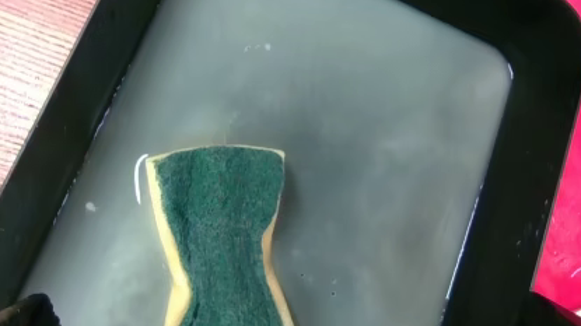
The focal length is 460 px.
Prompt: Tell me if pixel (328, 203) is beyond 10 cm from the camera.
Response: Yes

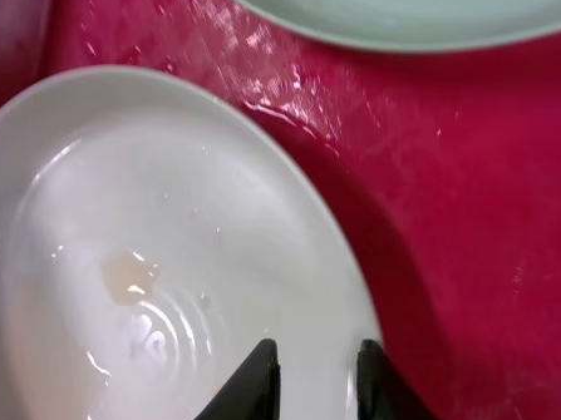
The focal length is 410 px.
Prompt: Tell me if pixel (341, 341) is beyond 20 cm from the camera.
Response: No

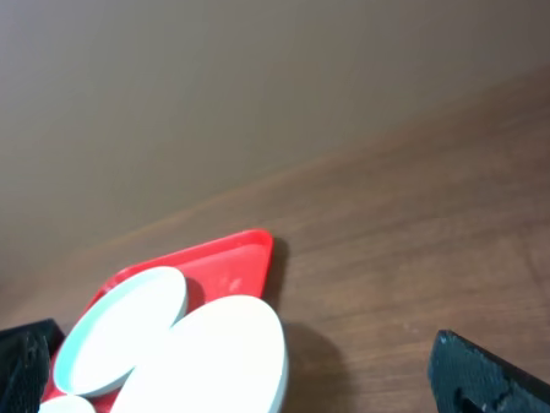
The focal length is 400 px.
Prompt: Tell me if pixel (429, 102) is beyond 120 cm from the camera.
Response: No

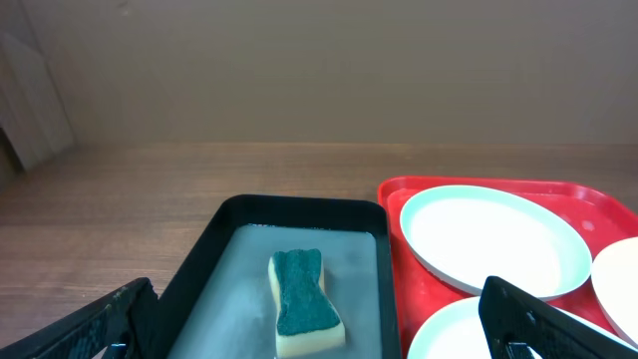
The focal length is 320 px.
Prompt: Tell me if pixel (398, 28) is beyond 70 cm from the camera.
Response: No

